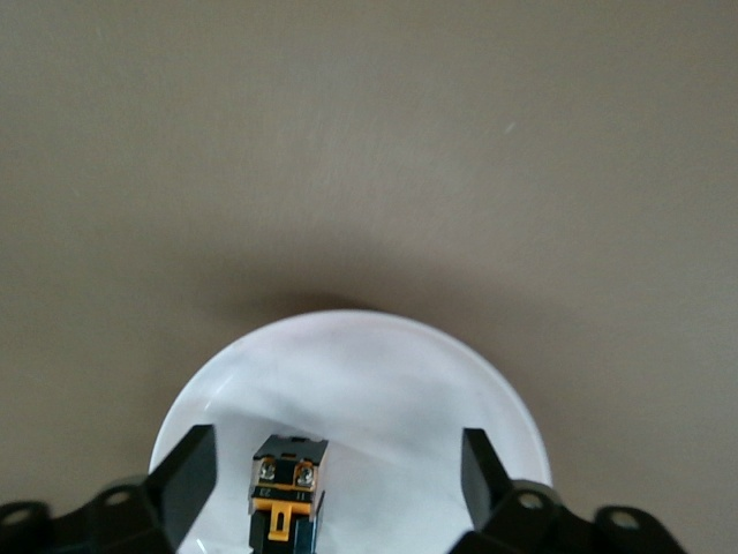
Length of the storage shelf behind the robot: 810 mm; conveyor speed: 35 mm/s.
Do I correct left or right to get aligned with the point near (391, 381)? Easy: right.
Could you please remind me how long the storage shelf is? The storage shelf is 810 mm long.
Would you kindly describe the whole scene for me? A round white dish rests on a plain greyish-brown surface, with a small black and orange component that has two metal screws lying in it. Two black gripper fingers reach in from the lower left and lower right, and a soft shadow falls on the surface beyond the dish.
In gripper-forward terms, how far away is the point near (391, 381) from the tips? The point near (391, 381): 1.8 in.
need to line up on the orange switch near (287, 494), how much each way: Move the gripper 0.9 in to the left and 1.1 in down.
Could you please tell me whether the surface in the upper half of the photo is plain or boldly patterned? It looks plain, with no bold pattern on it.
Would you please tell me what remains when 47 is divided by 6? The remainder is 5, as 6 times 7 is 42.
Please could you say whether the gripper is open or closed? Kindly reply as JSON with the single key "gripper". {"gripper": "open"}
